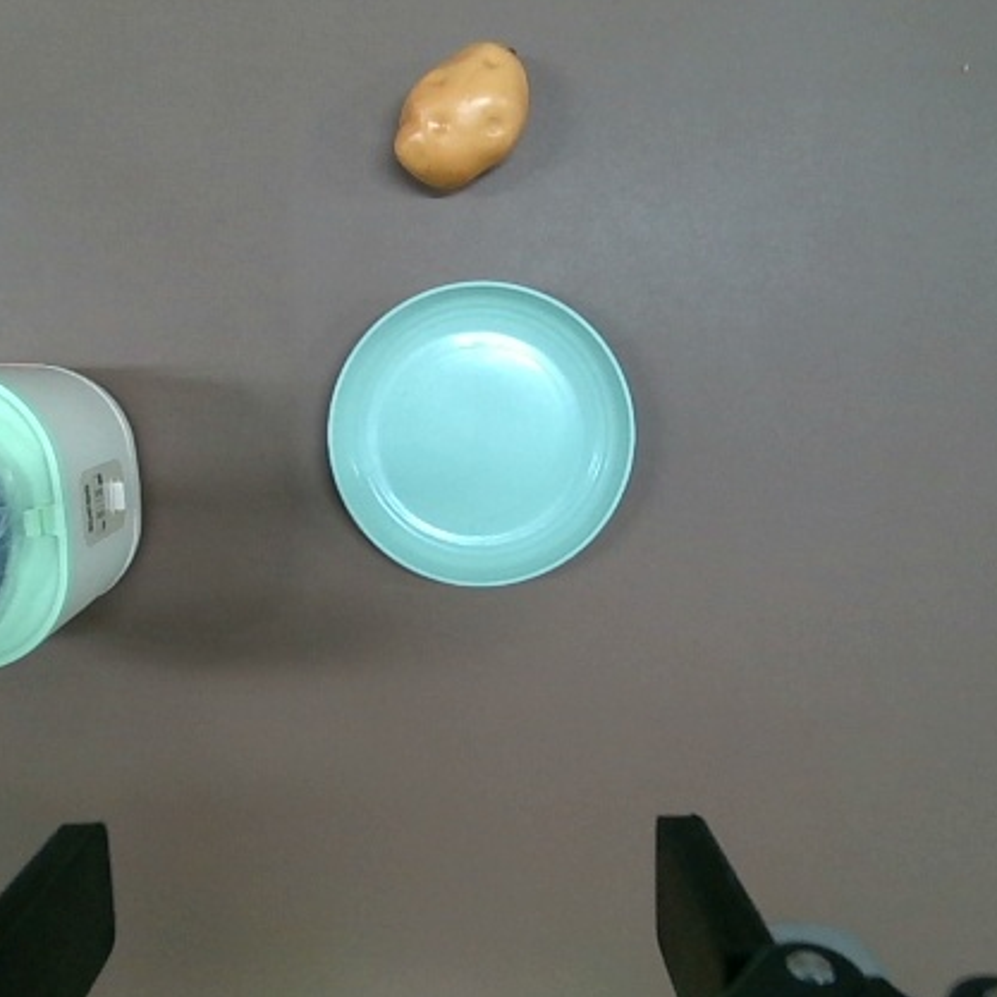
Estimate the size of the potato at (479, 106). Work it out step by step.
Actual size ≈ 8.8 cm
Opposite edges: (399, 160), (524, 77)
Size in pixels = √((524 − 399)² + (160 − 77)²) = 150 px
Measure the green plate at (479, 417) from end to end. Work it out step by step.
Actual size ≈ 19.8 cm
Opposite edges: (328, 433), (634, 433)
Size in pixels = 634 − 328 = 306 px
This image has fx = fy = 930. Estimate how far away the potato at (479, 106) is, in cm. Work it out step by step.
Depth = focal length × actual size ÷ size in pixels = 930 × 8.8 ÷ 150 = 54.6 cm
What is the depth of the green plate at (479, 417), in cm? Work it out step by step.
Depth = focal length × actual size ÷ size in pixels = 930 × 19.8 ÷ 306 = 60.2 cm
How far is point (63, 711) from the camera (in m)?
0.653
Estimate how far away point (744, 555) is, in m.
0.629
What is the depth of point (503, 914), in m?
0.674
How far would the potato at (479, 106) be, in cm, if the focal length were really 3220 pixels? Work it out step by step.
Depth = focal length × actual size ÷ size in pixels = 3220 × 8.8 ÷ 150 = 188.9 cm
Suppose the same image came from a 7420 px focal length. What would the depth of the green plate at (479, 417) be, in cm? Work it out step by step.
Depth = focal length × actual size ÷ size in pixels = 7420 × 19.8 ÷ 306 = 480.1 cm
